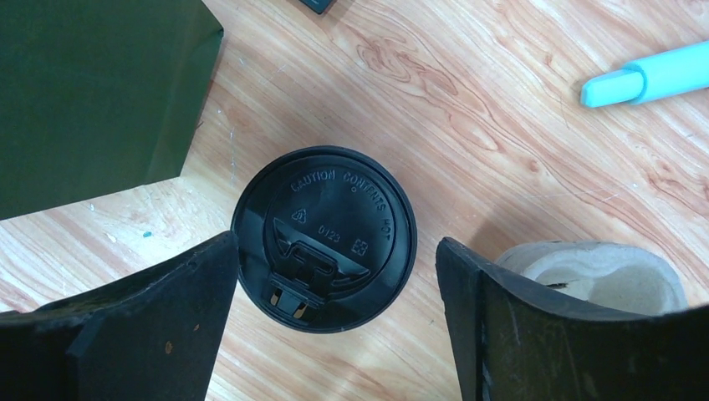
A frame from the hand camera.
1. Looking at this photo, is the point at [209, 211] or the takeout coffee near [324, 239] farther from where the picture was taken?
point at [209, 211]
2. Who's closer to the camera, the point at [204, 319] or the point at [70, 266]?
point at [204, 319]
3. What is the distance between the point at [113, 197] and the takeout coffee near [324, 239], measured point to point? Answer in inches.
7.5
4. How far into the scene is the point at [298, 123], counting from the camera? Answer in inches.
10.4
